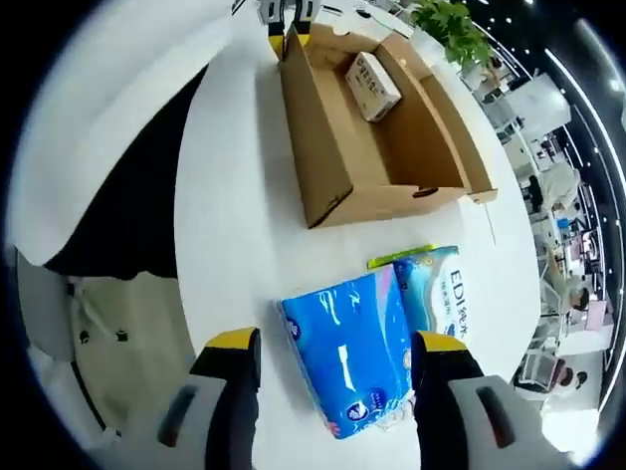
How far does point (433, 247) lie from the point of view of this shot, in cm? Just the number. 24.5
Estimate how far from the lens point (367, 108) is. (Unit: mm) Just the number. 260
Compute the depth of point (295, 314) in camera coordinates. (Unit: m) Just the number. 0.130
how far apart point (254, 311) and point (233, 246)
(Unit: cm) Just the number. 6.0
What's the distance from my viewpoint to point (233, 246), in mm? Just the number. 181
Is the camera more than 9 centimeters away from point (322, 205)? Yes
